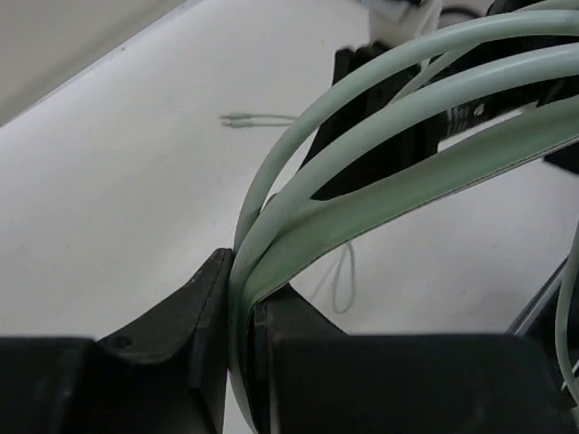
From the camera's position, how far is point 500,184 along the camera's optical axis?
0.703m

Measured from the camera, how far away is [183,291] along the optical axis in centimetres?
10.3

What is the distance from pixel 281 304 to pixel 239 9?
75.3cm

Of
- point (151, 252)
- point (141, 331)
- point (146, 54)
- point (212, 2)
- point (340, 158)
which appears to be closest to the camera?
point (141, 331)

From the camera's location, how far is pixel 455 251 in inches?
25.81

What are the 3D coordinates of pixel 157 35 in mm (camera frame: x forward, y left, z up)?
(708, 215, 293)

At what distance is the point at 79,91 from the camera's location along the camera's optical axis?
0.656 metres

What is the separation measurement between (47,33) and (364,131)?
2.116ft

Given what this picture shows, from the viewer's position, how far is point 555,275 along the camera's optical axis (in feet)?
2.162

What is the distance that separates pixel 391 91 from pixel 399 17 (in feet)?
0.138

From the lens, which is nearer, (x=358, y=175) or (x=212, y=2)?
(x=358, y=175)

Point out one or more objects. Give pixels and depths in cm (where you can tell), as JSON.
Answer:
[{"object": "thin cable", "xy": [380, 67]}, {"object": "curved headband", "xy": [415, 176], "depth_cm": 9.9}]

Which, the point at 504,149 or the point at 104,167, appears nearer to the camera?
the point at 504,149

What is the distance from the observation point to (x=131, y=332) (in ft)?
0.259

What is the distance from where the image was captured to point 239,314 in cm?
11.0

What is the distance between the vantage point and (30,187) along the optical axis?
59.8cm

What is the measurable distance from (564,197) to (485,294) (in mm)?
219

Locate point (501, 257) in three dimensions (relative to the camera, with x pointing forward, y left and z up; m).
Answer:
(0.662, -0.308, -0.059)
